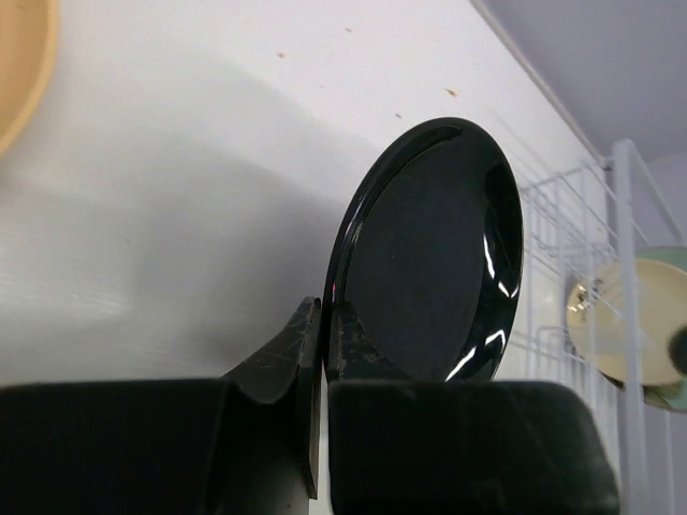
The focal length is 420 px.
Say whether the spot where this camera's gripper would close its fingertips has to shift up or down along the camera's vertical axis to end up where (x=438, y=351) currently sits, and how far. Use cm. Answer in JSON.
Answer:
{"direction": "down", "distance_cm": 2.4}

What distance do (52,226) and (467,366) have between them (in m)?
0.189

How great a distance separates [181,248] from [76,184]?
0.050 metres

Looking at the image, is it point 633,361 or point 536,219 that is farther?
point 536,219

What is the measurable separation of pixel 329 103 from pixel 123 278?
174 mm

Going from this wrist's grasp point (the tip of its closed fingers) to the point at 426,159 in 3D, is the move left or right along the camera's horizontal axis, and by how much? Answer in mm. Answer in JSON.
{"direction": "right", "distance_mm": 38}

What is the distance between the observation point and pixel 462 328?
0.662ft

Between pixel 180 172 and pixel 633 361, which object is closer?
pixel 180 172

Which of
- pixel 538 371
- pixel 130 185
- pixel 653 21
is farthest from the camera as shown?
pixel 653 21

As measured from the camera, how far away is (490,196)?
0.200 metres

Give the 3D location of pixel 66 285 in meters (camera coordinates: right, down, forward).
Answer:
(-0.109, 0.009, 0.162)

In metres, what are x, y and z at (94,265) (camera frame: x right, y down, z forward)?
(-0.103, 0.001, 0.170)

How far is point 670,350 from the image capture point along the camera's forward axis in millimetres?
492

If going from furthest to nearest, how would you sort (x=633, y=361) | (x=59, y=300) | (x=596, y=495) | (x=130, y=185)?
(x=633, y=361) → (x=130, y=185) → (x=59, y=300) → (x=596, y=495)

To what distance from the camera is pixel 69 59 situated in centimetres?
17.2

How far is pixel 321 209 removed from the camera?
26.3 cm

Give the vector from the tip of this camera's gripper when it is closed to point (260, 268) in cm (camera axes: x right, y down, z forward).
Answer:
(-4.1, -1.3, 7.7)

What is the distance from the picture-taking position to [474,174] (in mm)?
187

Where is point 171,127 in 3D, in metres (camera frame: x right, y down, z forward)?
(-0.084, -0.065, 0.200)

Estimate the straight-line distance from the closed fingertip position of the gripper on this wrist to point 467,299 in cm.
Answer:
8.3

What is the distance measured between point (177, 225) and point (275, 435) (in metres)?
0.156

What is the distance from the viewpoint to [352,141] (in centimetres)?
29.2

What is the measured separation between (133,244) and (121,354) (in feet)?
0.154

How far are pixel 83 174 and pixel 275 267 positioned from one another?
10.1cm

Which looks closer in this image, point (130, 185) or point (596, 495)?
point (596, 495)

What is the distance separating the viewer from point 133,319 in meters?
0.178

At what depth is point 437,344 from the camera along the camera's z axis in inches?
7.44
